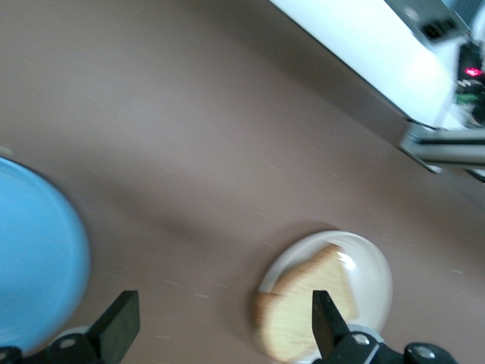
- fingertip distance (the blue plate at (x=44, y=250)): 0.22 meters
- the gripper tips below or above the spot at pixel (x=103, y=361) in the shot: above
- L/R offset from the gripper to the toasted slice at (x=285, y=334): right by 0.06 meters
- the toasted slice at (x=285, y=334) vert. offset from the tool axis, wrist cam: down by 0.14 meters
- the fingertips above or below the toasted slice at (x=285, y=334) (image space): above
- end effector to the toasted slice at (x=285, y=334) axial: 0.19 meters
